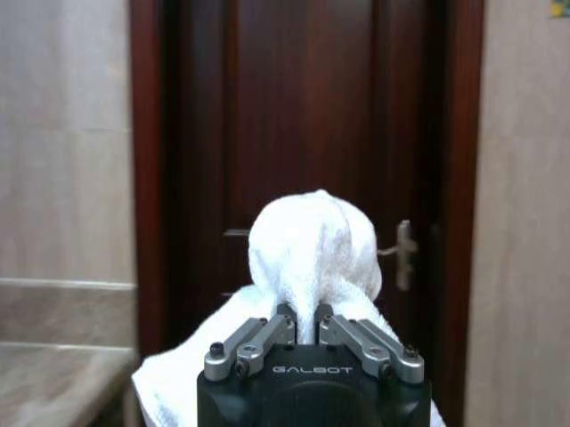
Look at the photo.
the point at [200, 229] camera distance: 82.1 cm
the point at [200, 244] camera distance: 82.3 cm
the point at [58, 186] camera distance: 73.1 cm
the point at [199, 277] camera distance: 82.8 cm
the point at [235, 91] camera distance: 79.9 cm
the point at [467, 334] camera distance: 69.7 cm
